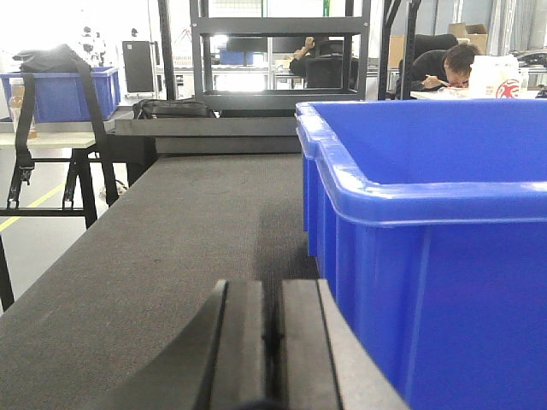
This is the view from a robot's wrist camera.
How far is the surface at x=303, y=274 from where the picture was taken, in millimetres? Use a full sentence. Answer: The depth of the surface at x=303, y=274 is 459 millimetres.
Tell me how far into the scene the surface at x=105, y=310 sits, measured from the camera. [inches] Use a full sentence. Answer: The depth of the surface at x=105, y=310 is 15.9 inches.
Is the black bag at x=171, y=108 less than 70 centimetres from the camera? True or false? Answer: false
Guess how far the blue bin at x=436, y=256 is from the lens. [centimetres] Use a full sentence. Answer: The blue bin at x=436, y=256 appears at a camera distance of 21.4 centimetres.
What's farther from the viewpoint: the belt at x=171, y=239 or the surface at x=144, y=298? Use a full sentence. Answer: Of the belt at x=171, y=239 and the surface at x=144, y=298, the one with the larger depth is the belt at x=171, y=239.
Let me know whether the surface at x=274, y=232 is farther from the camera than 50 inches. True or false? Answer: false
